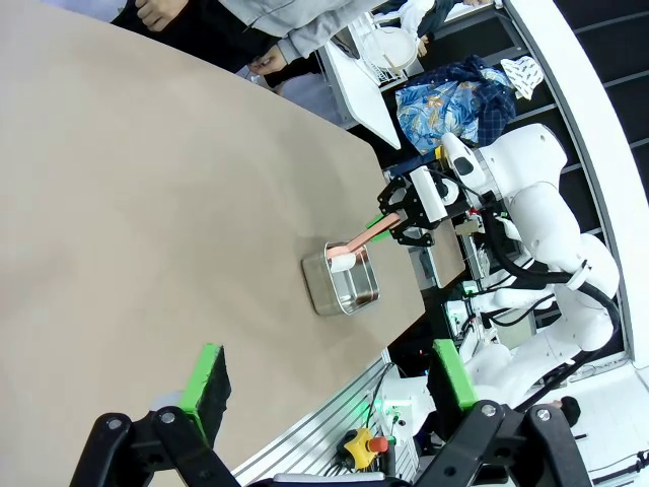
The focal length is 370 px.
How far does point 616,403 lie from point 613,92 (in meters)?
3.585

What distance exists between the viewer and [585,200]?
3.599 m

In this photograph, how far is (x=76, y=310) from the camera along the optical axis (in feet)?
0.909

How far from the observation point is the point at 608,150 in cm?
325.6

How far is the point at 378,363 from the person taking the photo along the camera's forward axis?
3.589ft

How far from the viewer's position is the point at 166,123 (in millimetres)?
441

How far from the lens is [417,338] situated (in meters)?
2.089

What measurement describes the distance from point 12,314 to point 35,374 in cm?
5.3

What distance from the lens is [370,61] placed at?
1.718 meters

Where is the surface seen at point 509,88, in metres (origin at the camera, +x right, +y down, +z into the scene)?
(0.887, -0.763, 1.487)

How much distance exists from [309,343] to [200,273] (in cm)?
23.1

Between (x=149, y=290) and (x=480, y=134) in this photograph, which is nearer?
(x=149, y=290)

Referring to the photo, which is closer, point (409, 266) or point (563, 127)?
point (409, 266)

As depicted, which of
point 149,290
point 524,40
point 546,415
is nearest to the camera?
point 546,415

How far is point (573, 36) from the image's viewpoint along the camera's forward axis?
3237mm

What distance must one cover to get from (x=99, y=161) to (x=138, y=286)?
14.2 cm

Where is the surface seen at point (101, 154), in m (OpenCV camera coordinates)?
(-0.242, -0.103, 0.343)

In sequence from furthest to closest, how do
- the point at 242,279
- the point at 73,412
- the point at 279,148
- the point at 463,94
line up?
the point at 463,94, the point at 279,148, the point at 242,279, the point at 73,412

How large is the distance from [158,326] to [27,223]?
17.0cm

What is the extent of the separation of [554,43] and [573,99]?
0.775 m

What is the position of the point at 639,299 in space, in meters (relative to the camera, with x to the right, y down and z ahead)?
(3.791, 0.610, 3.217)

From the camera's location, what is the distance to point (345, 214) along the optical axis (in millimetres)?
843

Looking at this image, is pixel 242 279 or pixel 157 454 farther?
pixel 242 279
